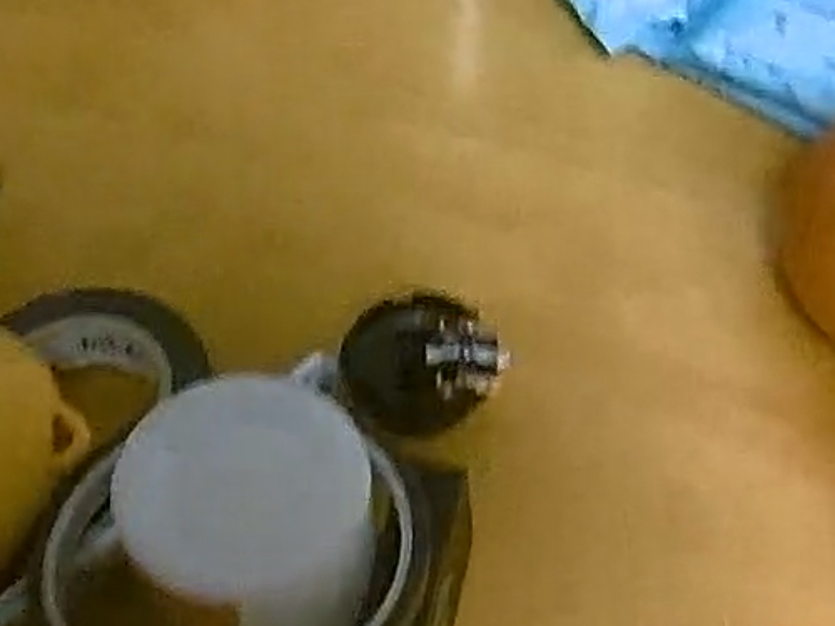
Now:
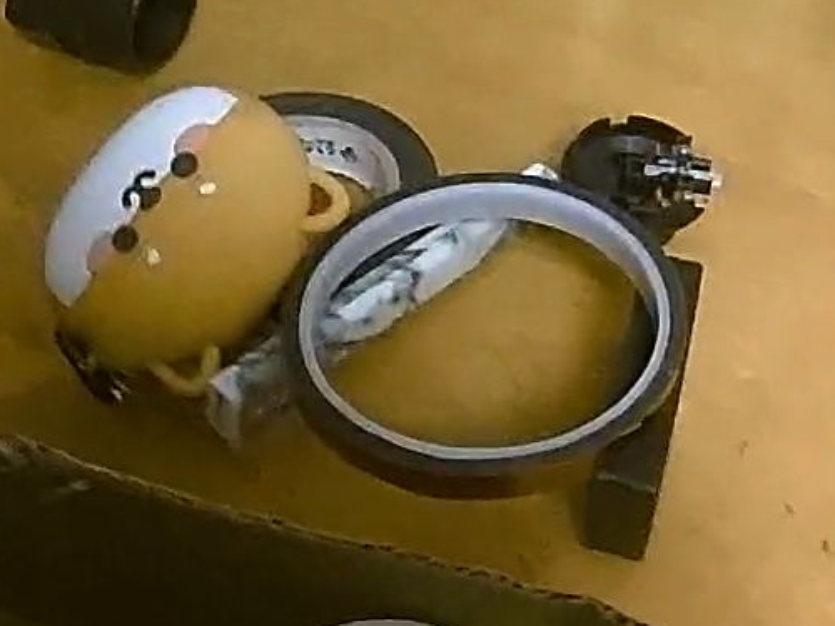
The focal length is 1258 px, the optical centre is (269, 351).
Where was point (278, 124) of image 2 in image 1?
[22, 355]
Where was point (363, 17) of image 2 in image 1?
[165, 183]
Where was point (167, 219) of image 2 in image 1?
out of view
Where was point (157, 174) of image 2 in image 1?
out of view
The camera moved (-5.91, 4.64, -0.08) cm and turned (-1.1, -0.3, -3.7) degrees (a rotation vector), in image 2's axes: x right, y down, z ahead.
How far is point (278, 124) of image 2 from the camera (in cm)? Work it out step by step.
In image 1: (22, 355)
Lens distortion: small
Corrected for the turn = (22, 355) rotated by (1.1, 0.3, 3.7) degrees = (30, 315)
Parallax in x = 30 − 278 = -248 px
Pixels from centre = 30 − 269 = -239 px
Depth = (focal length × move right − pixels from centre × move ahead) ÷ parallax = (1258 × (-5.91) − (-239) × (-0.08)) ÷ (-248) = (-7434.78 − 19.12) ÷ (-248) = -7453.9 ÷ (-248) = 30.1 cm
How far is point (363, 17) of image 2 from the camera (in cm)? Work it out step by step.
In image 1: (165, 183)
Lens distortion: too large to triangulate
Estimated depth ≈ 40.7 cm
